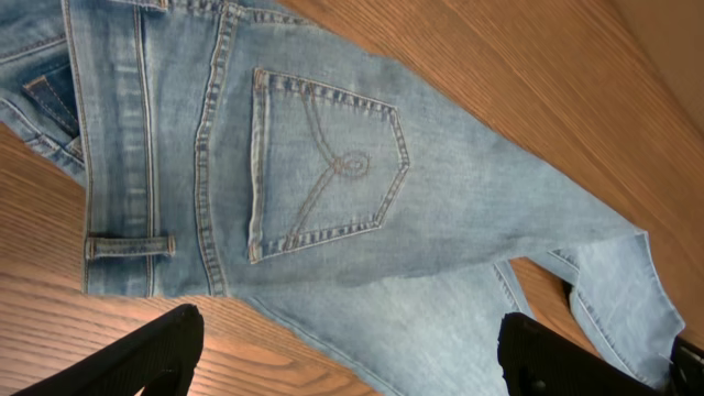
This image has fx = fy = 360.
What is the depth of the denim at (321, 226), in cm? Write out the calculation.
True size ≈ 26.1 cm
Opposite edges: (287, 326), (379, 57)
Size in the image = √((379 - 287)² + (326 - 57)²) = 284 px
Distance from the camera = focal length · true size / size in the image = 360 · 26.1 / 284 = 33.1 cm
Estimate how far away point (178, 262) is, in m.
0.270
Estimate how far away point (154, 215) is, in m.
0.264
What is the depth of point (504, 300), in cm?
43.3
